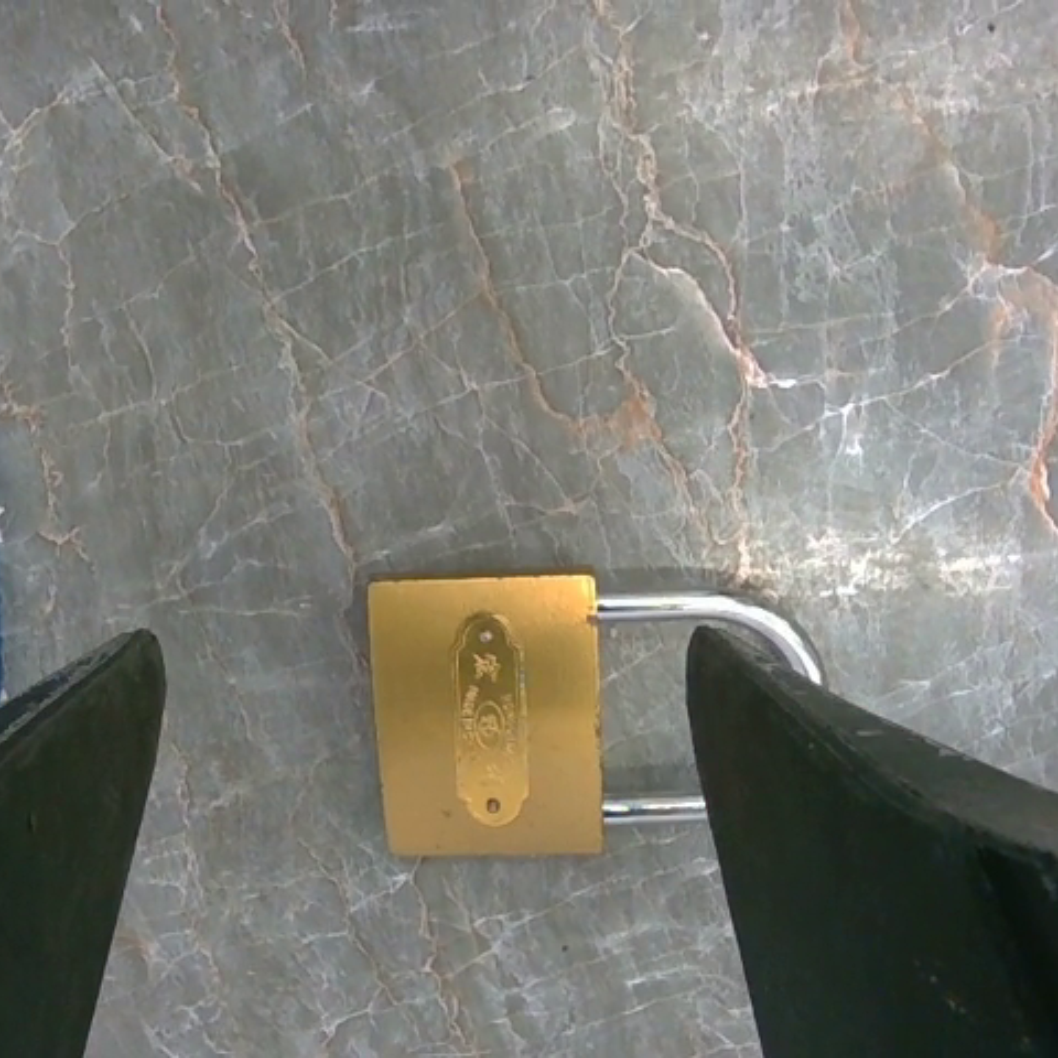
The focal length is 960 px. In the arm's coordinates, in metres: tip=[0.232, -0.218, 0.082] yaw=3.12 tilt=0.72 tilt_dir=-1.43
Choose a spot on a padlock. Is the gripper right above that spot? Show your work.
Padlock: pixel (479, 640)
Where the gripper would land: (465, 563)
Offset right in the picture ≈ 0.003 m
Offset up in the picture ≈ -0.015 m
Picture right, in the arm's axes = (cos(yaw), sin(yaw)) = (cos(3.12), sin(3.12)) = (-1.000, 0.022)
Picture up, in the arm's axes = (-sin(yaw), cos(yaw)) = (-0.022, -1.000)
Move = offset right · picture right + offset up · picture up = 0.003 · (-1.000, 0.022) + (-0.015) · (-0.022, -1.000) = (-0.003, 0.015) m
Goal = tip + move = (0.232, -0.218) + (-0.003, 0.015) = (0.229, -0.203) m
Length of the move = √((-0.003)² + 0.015²) = 0.015 m
Lined up (within 0.02 m)? 0.015 < 0.02, so yes
